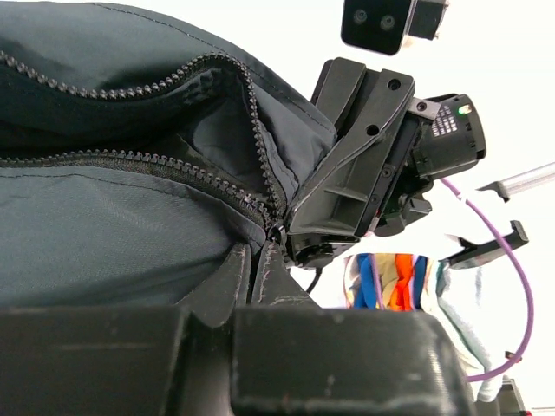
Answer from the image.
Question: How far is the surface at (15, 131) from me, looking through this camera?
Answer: 146 millimeters

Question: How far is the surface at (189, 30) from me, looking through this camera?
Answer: 146 millimeters

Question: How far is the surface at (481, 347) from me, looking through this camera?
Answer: 618 millimeters

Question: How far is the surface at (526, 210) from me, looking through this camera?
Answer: 664 millimeters

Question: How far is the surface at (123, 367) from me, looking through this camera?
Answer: 31 millimeters

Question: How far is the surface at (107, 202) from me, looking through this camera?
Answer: 128 millimeters

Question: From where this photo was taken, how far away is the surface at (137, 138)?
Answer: 161 millimeters

